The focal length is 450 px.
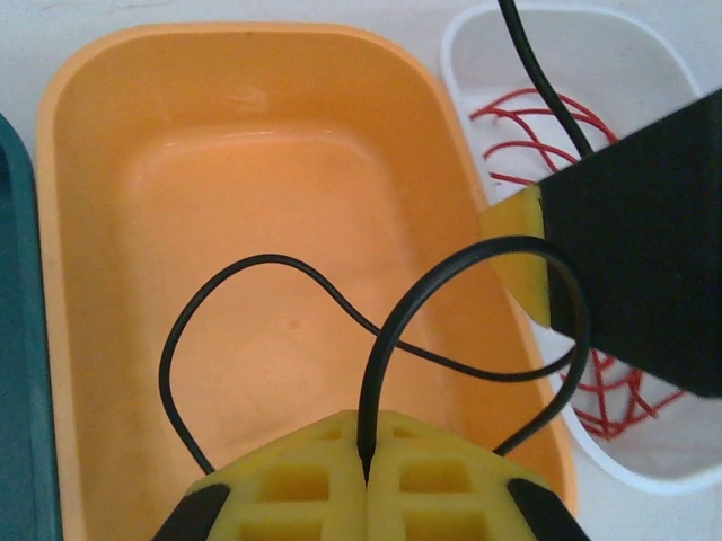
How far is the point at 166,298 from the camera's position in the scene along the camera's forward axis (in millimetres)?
203

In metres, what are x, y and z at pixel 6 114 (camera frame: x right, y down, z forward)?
(-0.173, -0.076, 0.214)

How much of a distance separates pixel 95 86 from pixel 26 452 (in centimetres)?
14.6

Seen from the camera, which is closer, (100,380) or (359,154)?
(100,380)

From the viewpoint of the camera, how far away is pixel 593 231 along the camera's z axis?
0.306ft

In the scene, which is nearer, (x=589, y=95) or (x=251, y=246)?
(x=251, y=246)

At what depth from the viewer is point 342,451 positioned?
0.074 metres

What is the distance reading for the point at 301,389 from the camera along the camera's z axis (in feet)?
0.677

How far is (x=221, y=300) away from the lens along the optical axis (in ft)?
0.687

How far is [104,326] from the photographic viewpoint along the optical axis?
6.45 inches

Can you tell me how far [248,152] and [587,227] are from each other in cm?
18.6

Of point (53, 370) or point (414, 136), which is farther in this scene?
point (414, 136)

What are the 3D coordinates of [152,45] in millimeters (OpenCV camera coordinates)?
(-84, -91, 177)

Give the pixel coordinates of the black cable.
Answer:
[271, 259]

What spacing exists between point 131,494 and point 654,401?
0.877 feet

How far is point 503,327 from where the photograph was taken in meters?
0.184

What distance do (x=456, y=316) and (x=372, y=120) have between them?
0.368 ft

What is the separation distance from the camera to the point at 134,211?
208 millimetres
